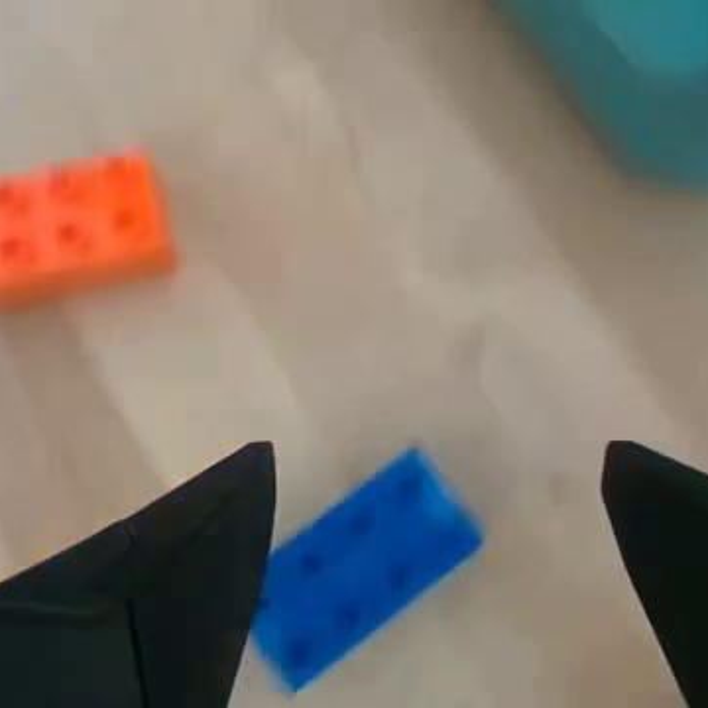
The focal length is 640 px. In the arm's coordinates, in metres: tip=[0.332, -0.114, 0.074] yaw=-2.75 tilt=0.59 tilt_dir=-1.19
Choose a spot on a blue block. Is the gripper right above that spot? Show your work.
Blue block: pixel (360, 567)
Spot straight below the gripper: (418, 478)
Error right in the picture ≈ -0.016 m
Error up in the picture ≈ -0.023 m
Picture right, in the arm's axes = (cos(yaw), sin(yaw)) = (cos(-2.75), sin(-2.75)) = (-0.924, -0.382)
Picture up, in the arm's axes = (-sin(yaw), cos(yaw)) = (0.382, -0.924)
Move = error right × picture right + error up × picture up = -0.016 × (-0.924, -0.382) + (-0.023) × (0.382, -0.924) = (0.006, 0.027) m
New position = tip + move = (0.332, -0.114) + (0.006, 0.027) = (0.338, -0.087) m
Distance to move = √(0.006² + 0.027²) = 0.028 m
Lined up (within 0.02 m)? 0.028 ≥ 0.02, so no
